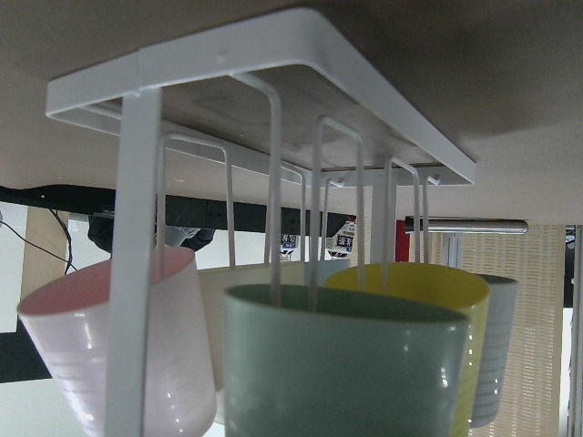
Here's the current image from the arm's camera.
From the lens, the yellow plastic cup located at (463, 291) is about 198 millimetres away.
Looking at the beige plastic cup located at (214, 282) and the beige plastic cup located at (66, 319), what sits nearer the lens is the beige plastic cup located at (66, 319).
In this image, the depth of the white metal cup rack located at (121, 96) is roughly 180 millimetres.
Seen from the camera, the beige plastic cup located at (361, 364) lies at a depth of 102 millimetres.
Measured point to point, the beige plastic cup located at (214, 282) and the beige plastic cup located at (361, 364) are 128 millimetres apart.
